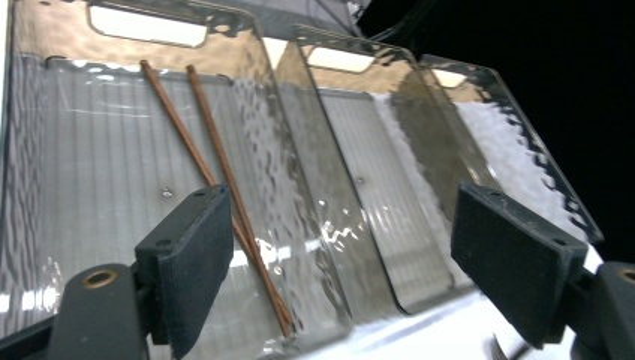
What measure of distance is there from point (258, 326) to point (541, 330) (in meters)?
0.198

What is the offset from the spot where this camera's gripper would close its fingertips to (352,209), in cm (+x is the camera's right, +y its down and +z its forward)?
(1.6, 1.3, 12.2)

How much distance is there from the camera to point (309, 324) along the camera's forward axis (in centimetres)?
24.9

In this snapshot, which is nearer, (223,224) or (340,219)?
(223,224)

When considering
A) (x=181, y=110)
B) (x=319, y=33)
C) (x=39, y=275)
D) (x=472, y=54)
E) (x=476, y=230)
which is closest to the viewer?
(x=476, y=230)

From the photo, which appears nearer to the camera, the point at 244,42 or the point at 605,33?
the point at 244,42

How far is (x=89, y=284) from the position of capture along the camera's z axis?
0.061 meters

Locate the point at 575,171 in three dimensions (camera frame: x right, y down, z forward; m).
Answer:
(0.780, -0.026, 0.972)

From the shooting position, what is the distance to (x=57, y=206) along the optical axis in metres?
0.211

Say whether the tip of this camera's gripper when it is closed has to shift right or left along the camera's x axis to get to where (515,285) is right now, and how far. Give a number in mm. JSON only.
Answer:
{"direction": "right", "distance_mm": 36}

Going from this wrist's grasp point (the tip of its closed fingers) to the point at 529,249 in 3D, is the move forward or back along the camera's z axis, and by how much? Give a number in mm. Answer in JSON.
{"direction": "back", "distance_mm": 44}

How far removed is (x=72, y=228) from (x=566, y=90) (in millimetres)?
1238

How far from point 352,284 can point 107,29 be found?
273 millimetres

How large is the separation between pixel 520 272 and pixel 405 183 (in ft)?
1.012

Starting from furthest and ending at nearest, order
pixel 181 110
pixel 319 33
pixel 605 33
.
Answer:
pixel 605 33
pixel 319 33
pixel 181 110

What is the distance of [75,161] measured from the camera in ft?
0.749

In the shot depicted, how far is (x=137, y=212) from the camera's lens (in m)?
0.230

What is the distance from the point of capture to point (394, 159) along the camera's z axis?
0.390 meters

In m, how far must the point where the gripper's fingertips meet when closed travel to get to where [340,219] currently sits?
0.136

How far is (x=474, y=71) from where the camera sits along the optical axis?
0.452 m

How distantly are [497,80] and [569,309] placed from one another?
477mm

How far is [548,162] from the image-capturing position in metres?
0.416

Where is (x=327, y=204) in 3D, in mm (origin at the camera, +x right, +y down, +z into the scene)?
(8, 20, 263)

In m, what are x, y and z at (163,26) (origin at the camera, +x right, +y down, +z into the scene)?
(-0.126, -0.126, 0.264)

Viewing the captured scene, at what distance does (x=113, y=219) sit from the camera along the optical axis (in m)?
0.221

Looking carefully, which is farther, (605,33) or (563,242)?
(605,33)

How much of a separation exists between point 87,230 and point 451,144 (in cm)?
32.3
